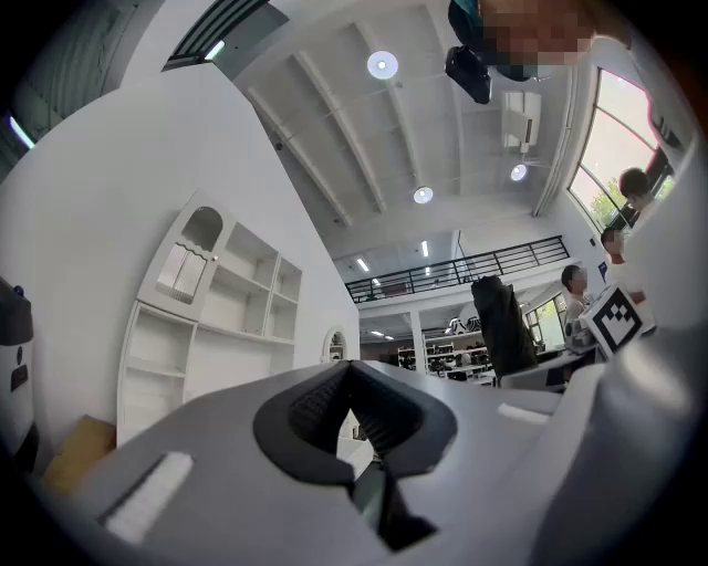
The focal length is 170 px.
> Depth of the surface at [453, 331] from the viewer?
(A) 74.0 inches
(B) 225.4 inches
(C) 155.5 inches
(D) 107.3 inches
C
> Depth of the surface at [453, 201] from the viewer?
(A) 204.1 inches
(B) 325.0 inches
A
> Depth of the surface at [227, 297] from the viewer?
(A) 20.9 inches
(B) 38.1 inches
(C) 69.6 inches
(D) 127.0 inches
B
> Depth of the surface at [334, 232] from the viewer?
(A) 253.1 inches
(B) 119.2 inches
A
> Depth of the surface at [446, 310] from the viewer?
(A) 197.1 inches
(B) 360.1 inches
A
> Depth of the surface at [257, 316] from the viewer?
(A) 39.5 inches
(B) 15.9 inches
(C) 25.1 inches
A
